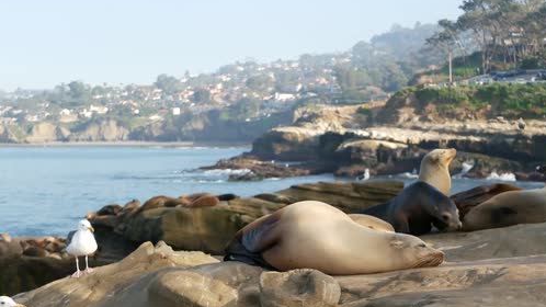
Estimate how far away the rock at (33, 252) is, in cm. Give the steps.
Opposite edges: (23, 251), (47, 252)
Physical size ≈ 33.7 cm
Size in the image = √((47 - 23)² + (252 - 251)²) = 24 px
Focal length ≈ 930 px
Depth = focal length × physical size / size in the image = 930 × 33.7 / 24 = 1305.9 cm
